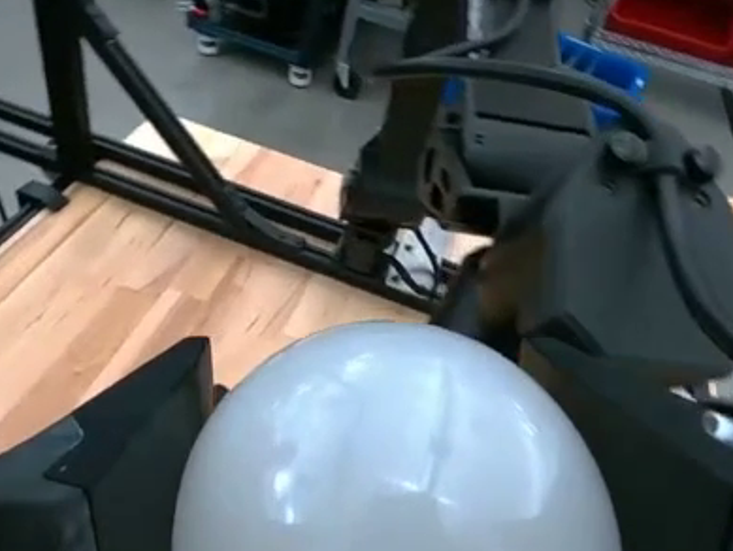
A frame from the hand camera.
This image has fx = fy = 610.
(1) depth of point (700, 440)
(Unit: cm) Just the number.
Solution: 7
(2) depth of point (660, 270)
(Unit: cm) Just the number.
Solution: 18
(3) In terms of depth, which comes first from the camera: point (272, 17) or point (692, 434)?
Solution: point (692, 434)
